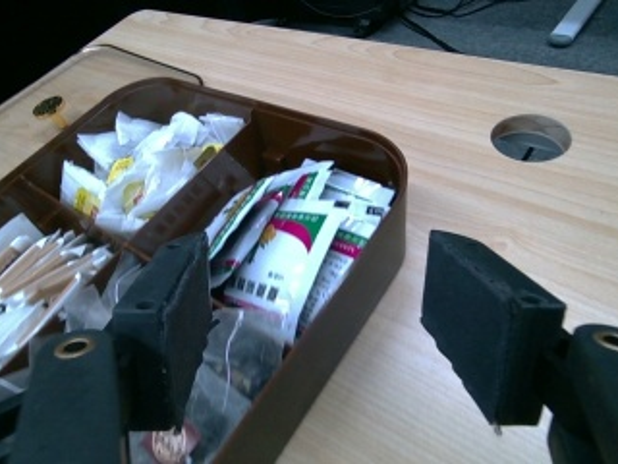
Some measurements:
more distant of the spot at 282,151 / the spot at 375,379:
The spot at 282,151.
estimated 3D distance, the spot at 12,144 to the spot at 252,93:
26.1 cm.
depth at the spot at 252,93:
39.6 cm.
